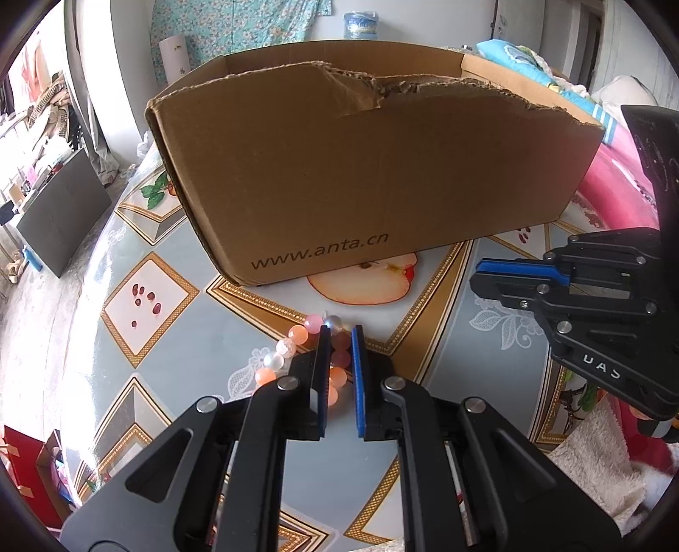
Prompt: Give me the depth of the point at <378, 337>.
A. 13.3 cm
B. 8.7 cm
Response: A

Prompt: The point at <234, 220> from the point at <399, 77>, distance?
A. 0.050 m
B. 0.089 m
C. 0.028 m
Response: B

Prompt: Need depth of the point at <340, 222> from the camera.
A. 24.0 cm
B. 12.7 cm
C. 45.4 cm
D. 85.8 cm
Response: B

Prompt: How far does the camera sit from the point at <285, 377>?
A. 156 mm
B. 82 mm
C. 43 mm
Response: B

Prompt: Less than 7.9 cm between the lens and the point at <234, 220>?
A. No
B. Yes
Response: A

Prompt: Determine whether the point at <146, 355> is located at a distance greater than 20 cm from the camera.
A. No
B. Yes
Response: A

